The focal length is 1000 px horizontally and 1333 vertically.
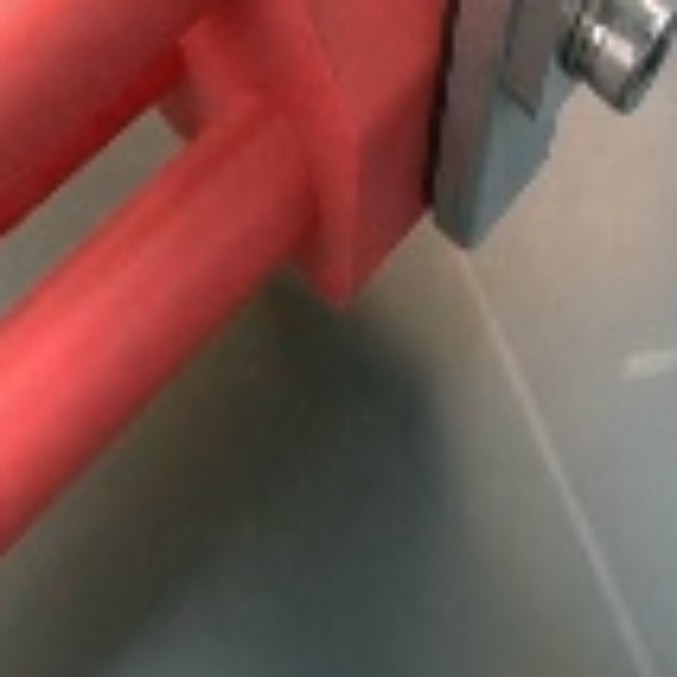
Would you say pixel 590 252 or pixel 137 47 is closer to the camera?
pixel 137 47

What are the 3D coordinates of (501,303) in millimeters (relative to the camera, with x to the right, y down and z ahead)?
(26, -5, 165)

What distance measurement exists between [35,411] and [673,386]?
9.8cm

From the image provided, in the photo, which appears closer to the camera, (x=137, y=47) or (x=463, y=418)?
(x=137, y=47)

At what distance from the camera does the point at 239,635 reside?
0.14 meters

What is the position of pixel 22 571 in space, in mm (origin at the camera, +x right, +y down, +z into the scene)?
(-45, 25, 141)

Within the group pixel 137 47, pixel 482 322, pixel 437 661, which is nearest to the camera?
pixel 137 47

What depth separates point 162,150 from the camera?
17.5 cm

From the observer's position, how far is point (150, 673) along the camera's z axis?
0.447 feet

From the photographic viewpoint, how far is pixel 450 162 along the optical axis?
0.445 feet

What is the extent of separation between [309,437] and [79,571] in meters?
0.04

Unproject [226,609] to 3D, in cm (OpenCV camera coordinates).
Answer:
(-1.6, 2.8, 14.1)

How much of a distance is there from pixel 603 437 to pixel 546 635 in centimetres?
2.6

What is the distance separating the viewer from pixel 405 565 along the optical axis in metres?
0.14

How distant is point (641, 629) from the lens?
0.469 ft

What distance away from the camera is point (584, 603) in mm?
144

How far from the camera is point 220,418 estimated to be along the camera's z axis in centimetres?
15.3

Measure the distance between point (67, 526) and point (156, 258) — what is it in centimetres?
3.7

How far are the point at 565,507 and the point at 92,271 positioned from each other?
73 millimetres

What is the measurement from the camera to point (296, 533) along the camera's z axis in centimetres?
14.6

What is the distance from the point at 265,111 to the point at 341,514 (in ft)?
0.15

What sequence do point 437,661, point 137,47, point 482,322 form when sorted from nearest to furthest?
point 137,47 < point 437,661 < point 482,322

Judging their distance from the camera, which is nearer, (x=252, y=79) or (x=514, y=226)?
(x=252, y=79)
